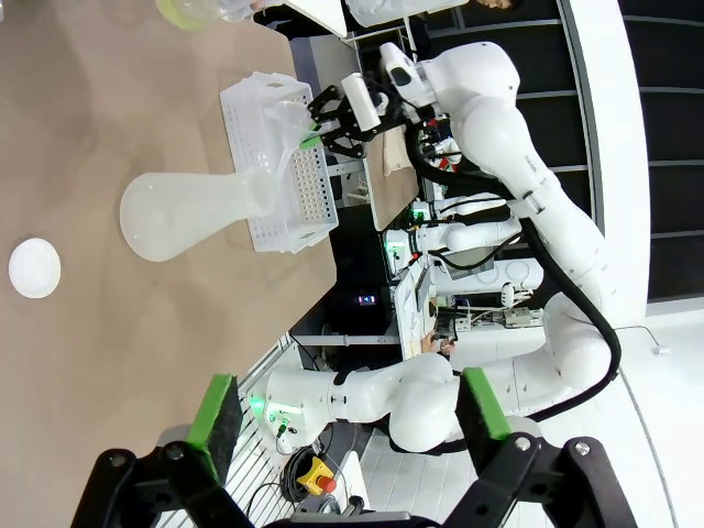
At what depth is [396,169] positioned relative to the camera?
2.15 m

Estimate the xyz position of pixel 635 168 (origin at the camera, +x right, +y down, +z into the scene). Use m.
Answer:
(3.268, -1.181, 3.627)

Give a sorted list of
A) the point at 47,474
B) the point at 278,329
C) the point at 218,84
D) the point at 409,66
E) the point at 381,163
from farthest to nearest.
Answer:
1. the point at 381,163
2. the point at 278,329
3. the point at 218,84
4. the point at 409,66
5. the point at 47,474

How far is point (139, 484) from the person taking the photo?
0.09 m

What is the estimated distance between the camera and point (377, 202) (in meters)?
1.77

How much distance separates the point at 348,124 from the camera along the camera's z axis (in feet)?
1.92

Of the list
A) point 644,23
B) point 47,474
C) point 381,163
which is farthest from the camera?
point 644,23

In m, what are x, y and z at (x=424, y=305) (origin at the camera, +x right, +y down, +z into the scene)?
(0.453, 0.204, 2.401)

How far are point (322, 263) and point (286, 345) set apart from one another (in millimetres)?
234

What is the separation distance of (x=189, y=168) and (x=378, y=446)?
3.20 metres

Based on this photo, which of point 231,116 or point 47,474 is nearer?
point 47,474

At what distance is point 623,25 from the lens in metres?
3.10

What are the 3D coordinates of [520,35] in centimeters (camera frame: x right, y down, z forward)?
(201.4, -278.4, 381.1)

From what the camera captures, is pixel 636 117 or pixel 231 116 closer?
pixel 231 116

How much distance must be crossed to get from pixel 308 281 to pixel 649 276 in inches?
196.19

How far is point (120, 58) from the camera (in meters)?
0.37

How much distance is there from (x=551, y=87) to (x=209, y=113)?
15.251 ft

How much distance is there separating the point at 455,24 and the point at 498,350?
3.87 metres

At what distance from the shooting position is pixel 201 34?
1.695ft

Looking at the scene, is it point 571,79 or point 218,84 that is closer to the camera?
point 218,84

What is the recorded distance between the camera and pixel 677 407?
2.56m

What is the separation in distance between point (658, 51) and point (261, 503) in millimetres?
5368

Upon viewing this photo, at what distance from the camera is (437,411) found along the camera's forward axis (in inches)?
26.37
